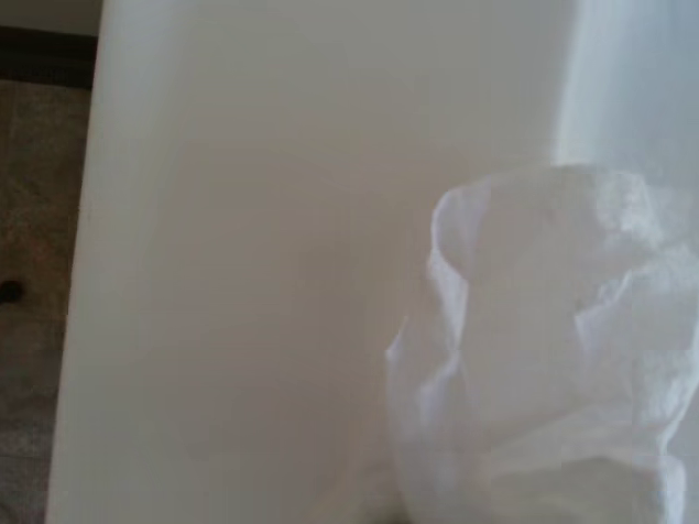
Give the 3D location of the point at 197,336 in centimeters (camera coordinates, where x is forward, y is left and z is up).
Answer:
(20.3, 4.6, -2.3)

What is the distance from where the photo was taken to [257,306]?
0.667ft

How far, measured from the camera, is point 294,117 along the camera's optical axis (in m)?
0.202

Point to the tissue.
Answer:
(547,360)

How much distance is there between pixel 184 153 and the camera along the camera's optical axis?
0.200m

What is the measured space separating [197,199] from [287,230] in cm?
2.9

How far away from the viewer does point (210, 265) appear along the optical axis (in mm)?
202

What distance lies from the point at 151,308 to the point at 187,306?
11mm

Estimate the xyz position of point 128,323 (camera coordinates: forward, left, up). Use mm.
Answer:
(201, 67, -18)

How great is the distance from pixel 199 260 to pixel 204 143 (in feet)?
0.116

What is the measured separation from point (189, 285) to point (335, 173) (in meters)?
0.056

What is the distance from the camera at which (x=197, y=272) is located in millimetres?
202

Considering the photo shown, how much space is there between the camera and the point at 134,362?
20.1 cm

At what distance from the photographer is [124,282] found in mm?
200

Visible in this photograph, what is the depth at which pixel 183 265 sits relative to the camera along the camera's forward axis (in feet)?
0.661
